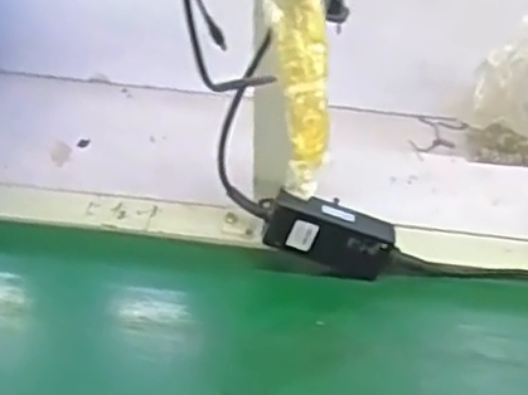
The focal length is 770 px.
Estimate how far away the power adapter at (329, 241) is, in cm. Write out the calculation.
Opposite edges: (269, 214), (391, 259)
Physical size: about 11.9 cm
Size in pixels = sqrt((391 - 269)^2 + (259 - 214)^2) = 130 px
Depth = focal length * physical size / size in pixels = 770 * 11.9 / 130 = 70.5 cm
